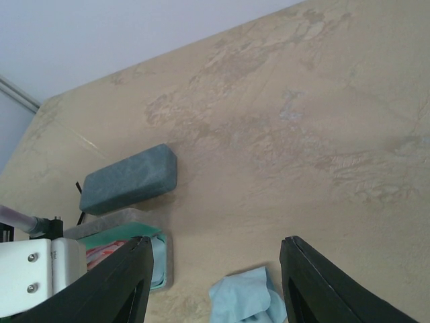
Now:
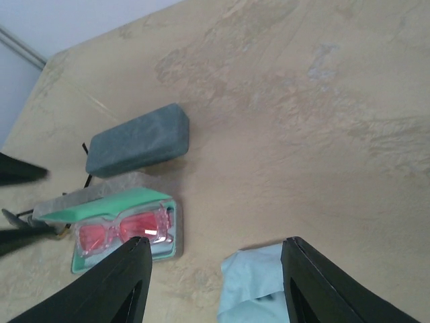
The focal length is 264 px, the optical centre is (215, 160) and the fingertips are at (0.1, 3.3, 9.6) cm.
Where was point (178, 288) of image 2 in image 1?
[169, 317]
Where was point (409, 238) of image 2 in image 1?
[370, 255]
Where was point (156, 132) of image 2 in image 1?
[147, 170]
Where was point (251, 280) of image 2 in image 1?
[236, 303]
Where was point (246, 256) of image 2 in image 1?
[231, 281]
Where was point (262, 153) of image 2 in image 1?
[242, 186]
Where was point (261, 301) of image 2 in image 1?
[246, 322]
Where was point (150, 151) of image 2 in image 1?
[141, 188]
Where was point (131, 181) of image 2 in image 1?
[125, 216]
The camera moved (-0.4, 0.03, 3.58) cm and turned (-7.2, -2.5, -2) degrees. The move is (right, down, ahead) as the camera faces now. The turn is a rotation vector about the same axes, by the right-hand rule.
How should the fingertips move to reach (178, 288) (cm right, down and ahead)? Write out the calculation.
Match in image 1: (169, 317)
Lens distortion: small
Corrected for the turn = (169, 317) rotated by (7.2, 2.5, 2) degrees = (179, 273)
Disparity in y = 273 - 288 = -15 px
Pixels from centre = 273 - 160 = 113 px
Depth = (focal length * move down - pixels from centre * move ahead) / disparity = (264 * 0.03 - 113 * 3.58) / (-15) = (7.92 - 404.54) / (-15) = -396.62 / (-15) = 26.4 cm
Right of the camera ≈ -3.7 cm
Down from the camera ≈ 13.0 cm
Offset = (right, down, depth) - fingertips = (-3.7, 13.0, 26.4) - (0.1, 3.3, 9.6) = (-3.8, 9.7, 16.8) cm
Between the fingers? no
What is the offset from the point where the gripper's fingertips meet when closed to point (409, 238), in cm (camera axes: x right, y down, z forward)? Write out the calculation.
Match in image 1: (370, 255)
Lens distortion: small
Corrected for the turn = (370, 255) rotated by (7.2, 2.5, 2) degrees = (377, 226)
Disparity in x = 377 - 409 = -32 px
Pixels from centre = 377 - 215 = 162 px
Depth = (focal length * move right - pixels from centre * move ahead) / disparity = (264 * (-0.4) - 162 * 3.58) / (-32) = (-105.6 - 579.96) / (-32) = -685.56 / (-32) = 21.4 cm
Right of the camera ≈ 16.0 cm
Down from the camera ≈ 6.4 cm
Offset = (right, down, depth) - fingertips = (16.0, 6.4, 21.4) - (0.1, 3.3, 9.6) = (15.9, 3.1, 11.8) cm
Between the fingers? no
